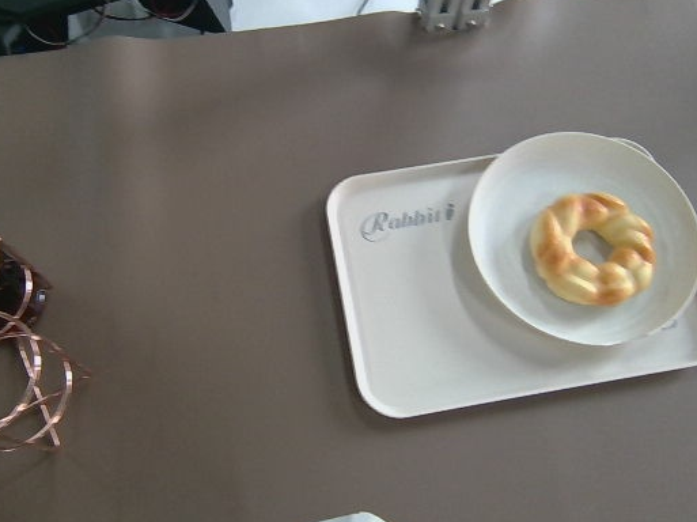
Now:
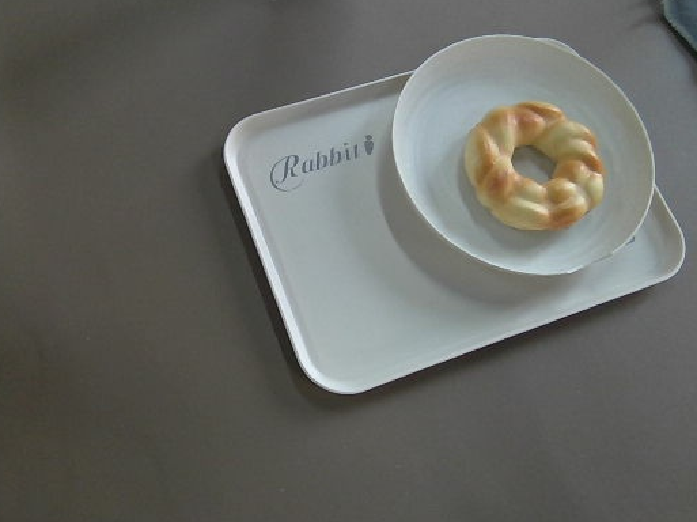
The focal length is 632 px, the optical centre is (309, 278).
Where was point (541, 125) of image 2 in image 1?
[604, 214]
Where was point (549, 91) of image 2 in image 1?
[617, 186]
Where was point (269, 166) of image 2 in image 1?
[362, 219]
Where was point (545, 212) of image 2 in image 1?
[593, 290]
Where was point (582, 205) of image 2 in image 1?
[628, 289]
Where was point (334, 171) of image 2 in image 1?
[416, 231]
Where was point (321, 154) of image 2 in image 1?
[407, 214]
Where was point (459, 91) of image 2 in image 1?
[535, 176]
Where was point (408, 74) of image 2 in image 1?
[494, 156]
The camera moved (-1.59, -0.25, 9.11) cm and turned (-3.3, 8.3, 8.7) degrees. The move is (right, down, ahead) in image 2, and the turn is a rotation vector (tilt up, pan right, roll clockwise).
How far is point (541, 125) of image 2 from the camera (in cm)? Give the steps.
Same point in image 1: (604, 214)
Lens distortion: small
Corrected for the turn = (604, 214) rotated by (3.3, -8.3, -8.7) degrees = (486, 146)
Shift in x = 486 − 541 = -55 px
Pixels from centre = 486 − 309 = 177 px
Depth = (focal length × move right − pixels from centre × move ahead) ÷ shift = (632 × (-1.59) − 177 × 9.11) ÷ (-55) = (-1004.88 − 1612.47) ÷ (-55) = -2617.35 ÷ (-55) = 47.6 cm
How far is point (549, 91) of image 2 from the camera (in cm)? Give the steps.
Same point in image 1: (617, 186)
Lens distortion: small
Corrected for the turn = (617, 186) rotated by (3.3, -8.3, -8.7) degrees = (495, 118)
Shift in x = 495 − 549 = -54 px
Pixels from centre = 495 − 309 = 186 px
Depth = (focal length × move right − pixels from centre × move ahead) ÷ shift = (632 × (-1.59) − 186 × 9.11) ÷ (-54) = (-1004.88 − 1694.46) ÷ (-54) = -2699.34 ÷ (-54) = 50.0 cm
